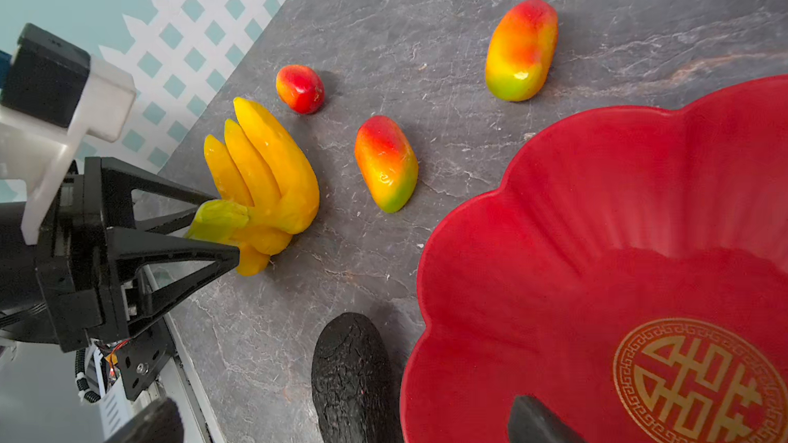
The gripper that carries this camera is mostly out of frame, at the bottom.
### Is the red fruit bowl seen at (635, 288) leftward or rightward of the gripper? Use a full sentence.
From the hand's current position, the red fruit bowl seen at (635, 288) is to the right.

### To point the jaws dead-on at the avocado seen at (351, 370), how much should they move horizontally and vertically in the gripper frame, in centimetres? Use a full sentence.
The in-plane displacement from the gripper axis to the avocado seen at (351, 370) amounts to 0.6 centimetres right and 8.0 centimetres down.

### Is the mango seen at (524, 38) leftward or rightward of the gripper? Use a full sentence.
From the hand's current position, the mango seen at (524, 38) is to the right.

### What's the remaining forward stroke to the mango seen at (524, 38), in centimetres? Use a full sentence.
The approach-axis offset between the TCP and the mango seen at (524, 38) is 22.0 centimetres.

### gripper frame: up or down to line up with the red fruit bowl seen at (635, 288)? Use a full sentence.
In gripper coordinates, the vertical direction toward the red fruit bowl seen at (635, 288) is down.

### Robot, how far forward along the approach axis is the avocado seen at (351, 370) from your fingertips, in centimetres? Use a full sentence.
Ignoring sideways offset, the avocado seen at (351, 370) is ahead of the fingertips along the approach axis by 8.9 centimetres.

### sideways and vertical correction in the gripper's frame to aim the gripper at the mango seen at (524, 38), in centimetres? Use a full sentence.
Aligning the claw with the mango seen at (524, 38) in the gripper's frame takes 13.3 centimetres right and 8.7 centimetres up.

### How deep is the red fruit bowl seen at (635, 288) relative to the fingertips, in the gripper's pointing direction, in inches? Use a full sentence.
The along-axis distance from the fingertips to the red fruit bowl seen at (635, 288) works out to 3.7 inches.

